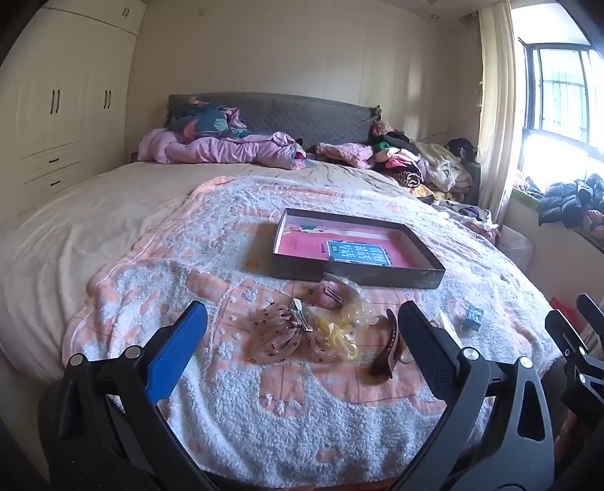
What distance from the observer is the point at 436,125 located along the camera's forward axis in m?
2.18

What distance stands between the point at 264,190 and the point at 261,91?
182.6cm

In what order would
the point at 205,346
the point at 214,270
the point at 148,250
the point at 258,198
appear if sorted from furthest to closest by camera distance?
the point at 258,198
the point at 148,250
the point at 214,270
the point at 205,346

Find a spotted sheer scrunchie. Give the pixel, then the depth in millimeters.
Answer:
(281, 336), 225 millimeters

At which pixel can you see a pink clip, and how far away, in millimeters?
[332,293], 289 millimeters

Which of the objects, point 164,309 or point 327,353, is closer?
point 327,353

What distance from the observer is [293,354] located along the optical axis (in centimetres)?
23.0

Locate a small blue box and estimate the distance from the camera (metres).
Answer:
(472,318), 0.266 metres

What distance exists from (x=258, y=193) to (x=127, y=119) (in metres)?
2.62

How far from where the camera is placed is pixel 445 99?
2015mm

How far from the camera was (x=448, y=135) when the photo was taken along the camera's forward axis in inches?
81.63

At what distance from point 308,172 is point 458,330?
1.20 metres

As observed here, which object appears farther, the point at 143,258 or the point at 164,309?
the point at 143,258

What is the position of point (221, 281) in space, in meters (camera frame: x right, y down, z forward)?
(-0.111, 0.056, 0.305)

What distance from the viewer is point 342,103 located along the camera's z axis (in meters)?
2.03

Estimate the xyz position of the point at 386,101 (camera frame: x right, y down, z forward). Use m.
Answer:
(0.931, -1.518, 2.085)

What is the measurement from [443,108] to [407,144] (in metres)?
1.09

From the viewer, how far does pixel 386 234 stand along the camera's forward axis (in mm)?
551

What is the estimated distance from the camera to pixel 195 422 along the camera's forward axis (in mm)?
146

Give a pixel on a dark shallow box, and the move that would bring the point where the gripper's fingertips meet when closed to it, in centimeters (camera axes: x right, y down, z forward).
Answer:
(355, 273), offset (8.3, 1.5, 21.5)

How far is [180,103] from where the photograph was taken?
5.719 ft
